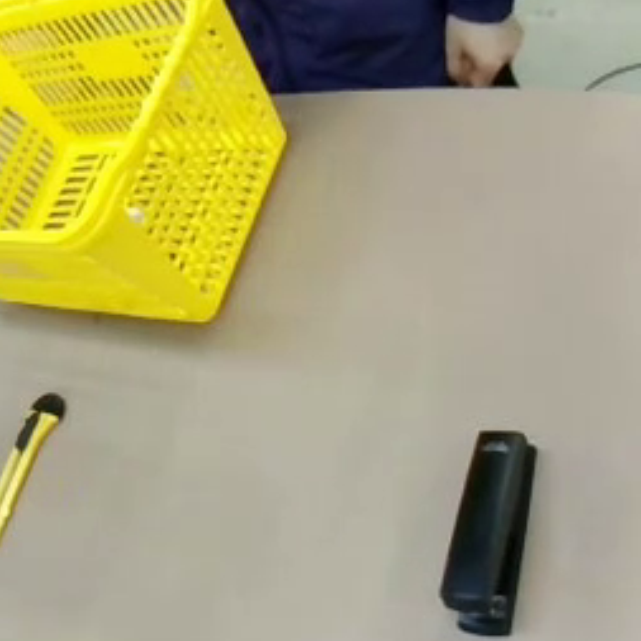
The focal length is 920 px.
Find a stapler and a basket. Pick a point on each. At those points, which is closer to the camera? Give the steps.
Stapler: pixel (492, 528), depth ≈ 50.0 cm
Basket: pixel (72, 145), depth ≈ 91.0 cm
Comparison: 50.0 < 91.0
Closer to the camera: stapler
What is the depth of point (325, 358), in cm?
66.3
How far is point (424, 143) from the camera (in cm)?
69.0
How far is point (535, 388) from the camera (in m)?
0.568
